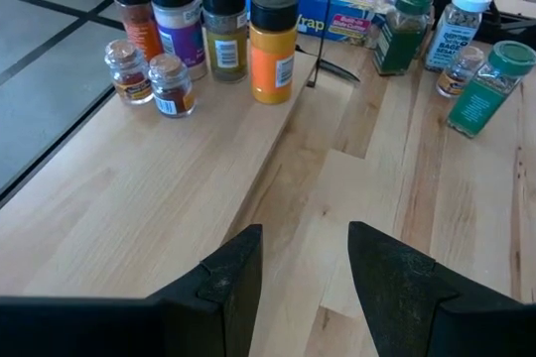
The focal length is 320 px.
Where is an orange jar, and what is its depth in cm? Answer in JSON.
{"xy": [276, 26], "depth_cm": 29.4}
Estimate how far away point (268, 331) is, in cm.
27.6
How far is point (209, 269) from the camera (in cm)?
7.1
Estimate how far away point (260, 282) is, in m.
0.10
